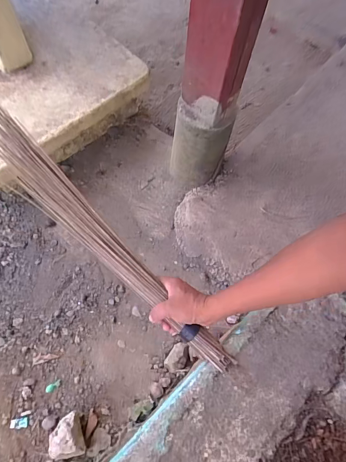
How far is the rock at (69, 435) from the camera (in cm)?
92.8
